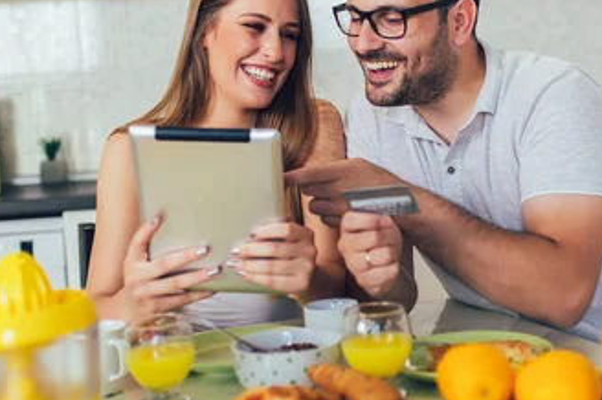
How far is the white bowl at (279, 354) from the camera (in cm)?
105.0
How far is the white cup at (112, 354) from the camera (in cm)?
114.6
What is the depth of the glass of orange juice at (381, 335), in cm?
108.3
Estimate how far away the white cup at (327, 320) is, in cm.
124.8
